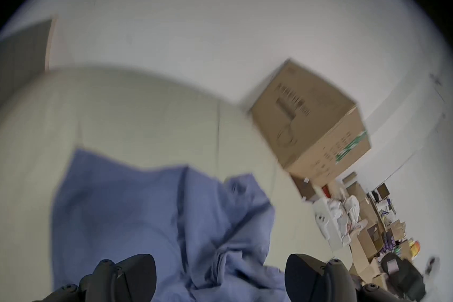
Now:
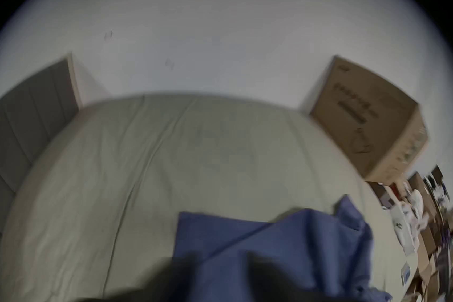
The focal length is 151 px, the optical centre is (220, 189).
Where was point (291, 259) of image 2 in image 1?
[155, 203]
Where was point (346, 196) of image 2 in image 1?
[247, 175]
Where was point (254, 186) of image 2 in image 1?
[145, 147]
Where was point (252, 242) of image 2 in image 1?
[123, 181]
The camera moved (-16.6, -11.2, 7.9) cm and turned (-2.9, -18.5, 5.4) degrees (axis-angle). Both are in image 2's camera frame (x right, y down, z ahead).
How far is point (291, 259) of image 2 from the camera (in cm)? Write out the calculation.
Same point in image 1: (155, 203)
Lens distortion: too large to triangulate
Depth by eye ≈ 24.8 cm
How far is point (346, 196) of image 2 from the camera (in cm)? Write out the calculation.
Same point in image 1: (247, 175)
Lens distortion: too large to triangulate
Depth by eye ≈ 39.0 cm
